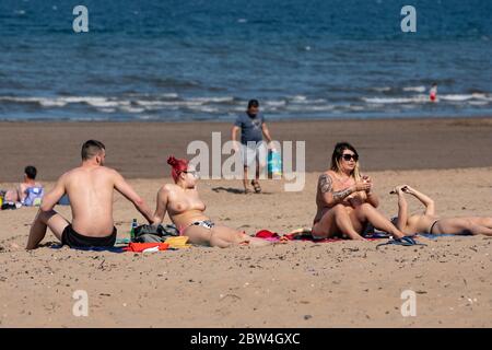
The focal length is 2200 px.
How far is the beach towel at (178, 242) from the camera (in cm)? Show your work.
Edge pixels: (164, 242), (188, 240)
True span ≈ 22.2 cm
Span in pixels = sqrt((188 - 164)^2 + (242 - 240)^2) = 24 px
Distance from the camera = focal length * true span / span in pixels = 2200 * 22.2 / 24 = 2035.0 cm
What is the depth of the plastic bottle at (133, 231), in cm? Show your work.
Edge pixels: (135, 218), (131, 241)
True span ≈ 21.6 cm
Span in pixels = sqrt((135 - 131)^2 + (241 - 218)^2) = 23 px
Distance from the camera = focal length * true span / span in pixels = 2200 * 21.6 / 23 = 2066.1 cm
